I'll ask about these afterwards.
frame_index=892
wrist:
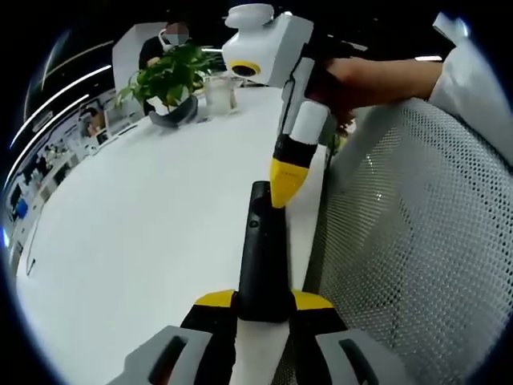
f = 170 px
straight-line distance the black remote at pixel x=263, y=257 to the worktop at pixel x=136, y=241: 16.3 cm
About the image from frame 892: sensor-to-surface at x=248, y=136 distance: 34.8 cm
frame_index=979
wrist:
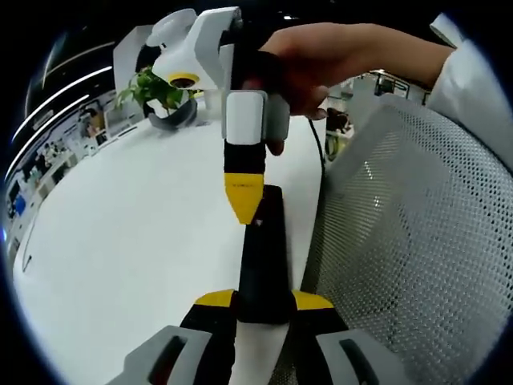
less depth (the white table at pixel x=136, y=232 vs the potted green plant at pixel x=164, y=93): The white table
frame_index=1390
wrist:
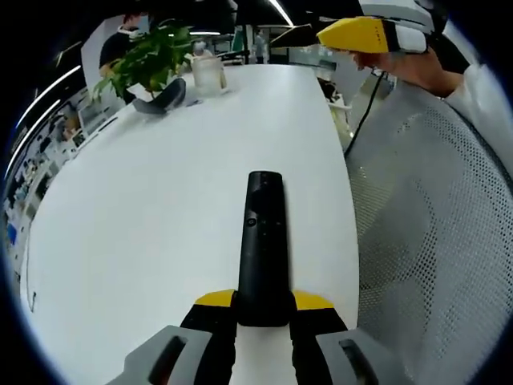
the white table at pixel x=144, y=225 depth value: 16.7 cm
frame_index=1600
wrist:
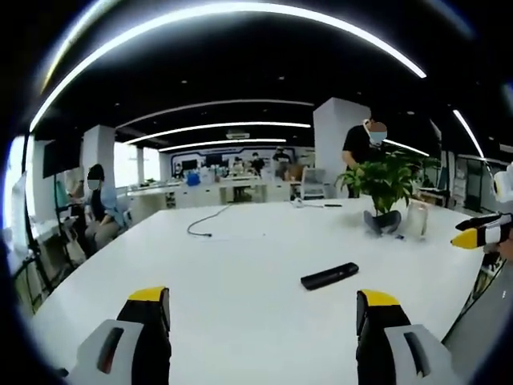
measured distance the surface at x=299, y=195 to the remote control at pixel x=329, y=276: 253.1 cm
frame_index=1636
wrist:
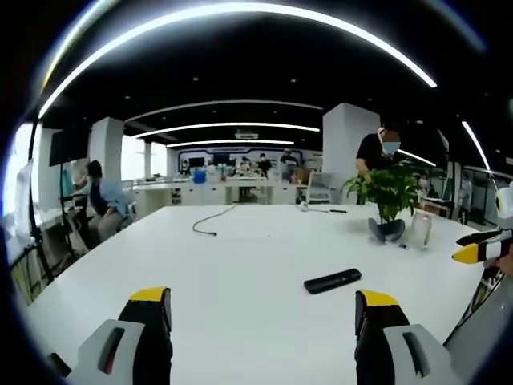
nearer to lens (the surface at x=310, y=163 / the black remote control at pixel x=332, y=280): The black remote control at pixel x=332, y=280
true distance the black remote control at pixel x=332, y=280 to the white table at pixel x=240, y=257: 26.2 cm
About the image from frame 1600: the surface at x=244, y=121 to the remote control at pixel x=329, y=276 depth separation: 366.3 cm
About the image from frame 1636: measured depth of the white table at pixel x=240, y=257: 47.2 cm
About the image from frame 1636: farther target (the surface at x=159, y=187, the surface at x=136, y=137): The surface at x=136, y=137
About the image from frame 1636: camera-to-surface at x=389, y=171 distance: 59.4 cm
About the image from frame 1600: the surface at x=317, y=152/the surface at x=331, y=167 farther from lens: The surface at x=317, y=152
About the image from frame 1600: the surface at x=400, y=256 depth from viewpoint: 37.5 cm
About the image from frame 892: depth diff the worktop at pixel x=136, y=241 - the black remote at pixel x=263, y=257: 3.1 cm
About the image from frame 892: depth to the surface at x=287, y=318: 10.8 cm
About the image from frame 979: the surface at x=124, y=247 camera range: 15.5 cm
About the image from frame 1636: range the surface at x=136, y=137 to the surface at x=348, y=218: 511.9 cm
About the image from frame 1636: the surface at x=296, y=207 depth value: 111.5 cm
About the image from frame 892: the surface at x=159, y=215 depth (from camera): 19.5 cm
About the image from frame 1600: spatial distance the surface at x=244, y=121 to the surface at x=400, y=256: 441.1 cm
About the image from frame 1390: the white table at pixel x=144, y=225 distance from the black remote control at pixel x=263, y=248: 15.1 cm
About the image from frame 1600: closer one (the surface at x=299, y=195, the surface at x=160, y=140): The surface at x=299, y=195
